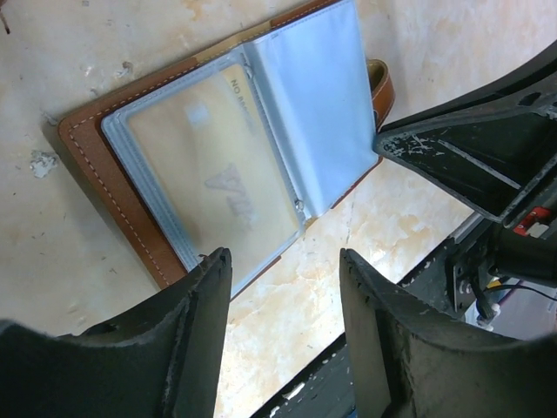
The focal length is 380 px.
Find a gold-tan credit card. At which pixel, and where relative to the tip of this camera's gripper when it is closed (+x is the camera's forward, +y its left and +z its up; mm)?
(209, 166), offset (7, 31, 37)

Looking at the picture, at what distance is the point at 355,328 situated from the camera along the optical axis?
0.369ft

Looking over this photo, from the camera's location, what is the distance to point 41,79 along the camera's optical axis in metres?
0.120

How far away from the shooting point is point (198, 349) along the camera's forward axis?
0.306 feet

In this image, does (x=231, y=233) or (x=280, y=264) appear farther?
(x=280, y=264)

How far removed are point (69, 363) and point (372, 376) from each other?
7.1cm

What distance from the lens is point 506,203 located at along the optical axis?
19.4 centimetres

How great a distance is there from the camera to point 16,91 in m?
0.116

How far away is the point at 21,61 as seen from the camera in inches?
4.56

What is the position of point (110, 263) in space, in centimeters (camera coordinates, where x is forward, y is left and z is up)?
(14.5, 6.4, -2.1)

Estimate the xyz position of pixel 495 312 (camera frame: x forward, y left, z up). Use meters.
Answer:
(0.431, -0.253, -0.120)

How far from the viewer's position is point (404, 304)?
0.294ft

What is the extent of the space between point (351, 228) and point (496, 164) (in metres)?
0.090

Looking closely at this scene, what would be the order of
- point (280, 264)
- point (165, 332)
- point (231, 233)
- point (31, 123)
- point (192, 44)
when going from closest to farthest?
point (165, 332) → point (31, 123) → point (192, 44) → point (231, 233) → point (280, 264)

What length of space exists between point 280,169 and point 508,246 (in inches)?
11.70

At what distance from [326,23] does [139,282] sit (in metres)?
0.145

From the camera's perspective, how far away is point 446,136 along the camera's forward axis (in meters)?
0.195

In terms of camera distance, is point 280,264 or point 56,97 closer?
point 56,97
